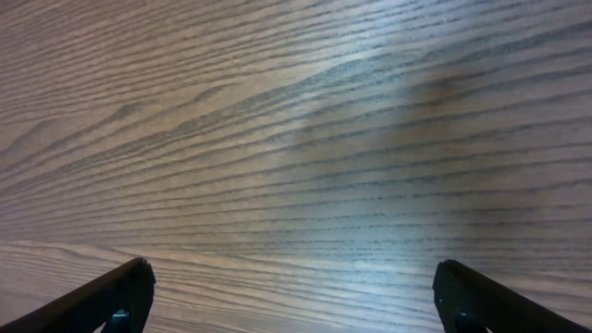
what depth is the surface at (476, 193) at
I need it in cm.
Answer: 15.2 cm
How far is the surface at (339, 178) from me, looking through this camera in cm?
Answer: 17.5 cm
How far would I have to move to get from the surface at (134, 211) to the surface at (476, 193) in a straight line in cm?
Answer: 24.4 cm
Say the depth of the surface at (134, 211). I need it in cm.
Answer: 24.6 cm
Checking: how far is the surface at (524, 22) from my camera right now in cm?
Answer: 12.5 cm
